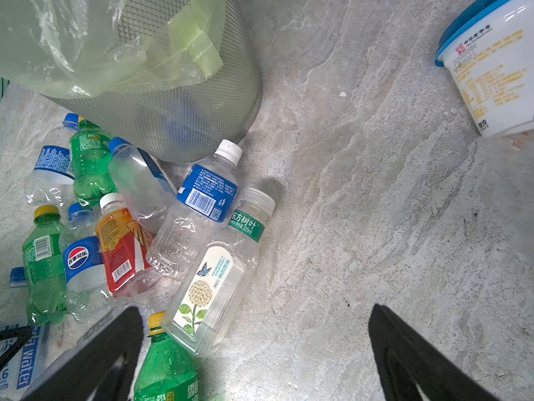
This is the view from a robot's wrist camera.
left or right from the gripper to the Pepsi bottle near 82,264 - left
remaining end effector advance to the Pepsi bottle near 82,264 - 16.6 centimetres
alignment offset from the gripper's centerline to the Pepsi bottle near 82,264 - left 21.0 centimetres / down 13.4 centimetres
